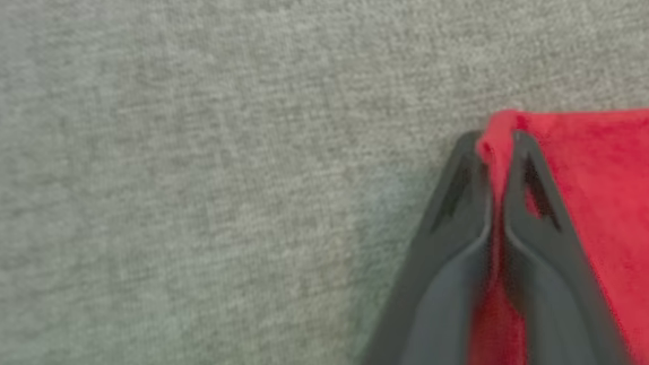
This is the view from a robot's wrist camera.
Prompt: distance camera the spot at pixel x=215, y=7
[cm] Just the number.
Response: 10

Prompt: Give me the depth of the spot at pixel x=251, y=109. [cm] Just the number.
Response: 9

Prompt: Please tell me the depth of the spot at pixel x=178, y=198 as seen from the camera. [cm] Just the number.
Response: 10

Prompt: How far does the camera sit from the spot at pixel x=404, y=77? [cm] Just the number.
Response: 9

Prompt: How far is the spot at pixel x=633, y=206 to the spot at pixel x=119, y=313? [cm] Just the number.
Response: 8

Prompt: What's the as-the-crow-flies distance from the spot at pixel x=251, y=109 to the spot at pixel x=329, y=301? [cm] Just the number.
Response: 3

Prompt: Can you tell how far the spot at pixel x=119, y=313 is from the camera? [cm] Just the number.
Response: 9

